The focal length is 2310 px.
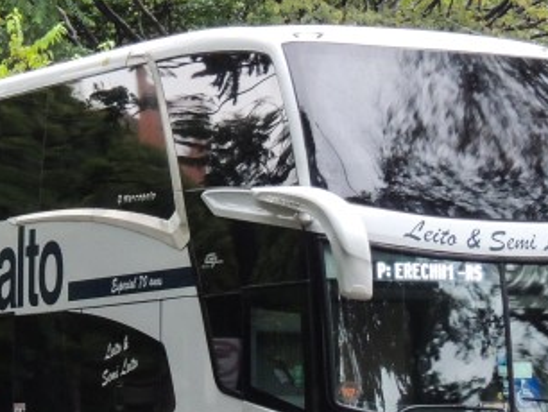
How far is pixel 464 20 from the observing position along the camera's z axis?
33.8 meters

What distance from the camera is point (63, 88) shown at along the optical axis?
19194 mm

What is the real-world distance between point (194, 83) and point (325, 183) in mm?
1839

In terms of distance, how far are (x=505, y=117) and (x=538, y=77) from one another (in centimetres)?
66

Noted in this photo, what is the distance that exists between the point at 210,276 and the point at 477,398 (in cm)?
225

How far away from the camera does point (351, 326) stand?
1605 cm

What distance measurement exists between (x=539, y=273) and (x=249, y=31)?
2788 mm

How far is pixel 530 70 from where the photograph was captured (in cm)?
1768

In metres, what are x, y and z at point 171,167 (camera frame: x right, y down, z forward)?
(-0.78, -0.29, 17.60)

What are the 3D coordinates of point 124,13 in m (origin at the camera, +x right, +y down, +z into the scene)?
(-2.57, -3.32, 39.80)

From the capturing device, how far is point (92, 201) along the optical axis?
18487 millimetres

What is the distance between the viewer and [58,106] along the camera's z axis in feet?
63.0

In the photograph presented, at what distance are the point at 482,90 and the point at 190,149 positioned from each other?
222 centimetres

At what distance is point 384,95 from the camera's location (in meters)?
16.8

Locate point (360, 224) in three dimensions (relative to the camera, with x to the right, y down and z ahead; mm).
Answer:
(582, 126, 15560)

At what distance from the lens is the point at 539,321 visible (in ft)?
54.4

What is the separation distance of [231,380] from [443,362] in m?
1.66

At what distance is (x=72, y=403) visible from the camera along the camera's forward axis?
1875cm
